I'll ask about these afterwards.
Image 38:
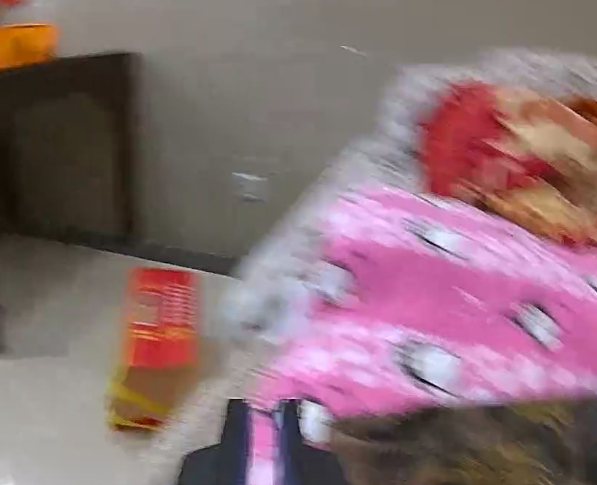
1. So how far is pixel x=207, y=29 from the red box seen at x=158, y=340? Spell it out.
One hundred three centimetres
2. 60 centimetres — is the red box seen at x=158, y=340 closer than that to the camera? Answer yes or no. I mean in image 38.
No
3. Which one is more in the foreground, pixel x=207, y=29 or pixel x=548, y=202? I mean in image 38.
Pixel x=548, y=202
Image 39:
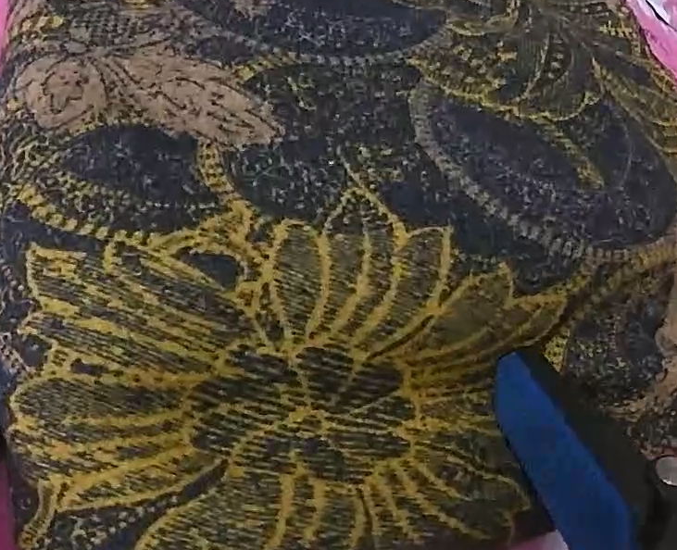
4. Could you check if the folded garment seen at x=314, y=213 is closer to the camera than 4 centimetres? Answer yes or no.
No
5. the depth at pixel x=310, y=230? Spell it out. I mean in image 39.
Ten centimetres
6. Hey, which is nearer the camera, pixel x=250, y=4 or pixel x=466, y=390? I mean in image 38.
Pixel x=466, y=390
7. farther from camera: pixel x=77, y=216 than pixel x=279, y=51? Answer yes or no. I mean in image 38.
Yes
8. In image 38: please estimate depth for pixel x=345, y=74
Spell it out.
One hundred thirty-one centimetres
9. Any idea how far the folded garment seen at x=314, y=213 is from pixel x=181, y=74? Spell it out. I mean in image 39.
Four centimetres
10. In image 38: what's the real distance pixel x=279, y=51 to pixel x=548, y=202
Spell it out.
One hundred four centimetres
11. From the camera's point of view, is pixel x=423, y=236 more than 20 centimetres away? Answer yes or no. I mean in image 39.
No
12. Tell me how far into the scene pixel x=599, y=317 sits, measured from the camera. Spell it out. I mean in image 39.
Twelve centimetres
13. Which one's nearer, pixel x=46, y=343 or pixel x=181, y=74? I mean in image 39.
Pixel x=46, y=343
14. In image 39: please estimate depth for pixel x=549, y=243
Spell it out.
Twelve centimetres
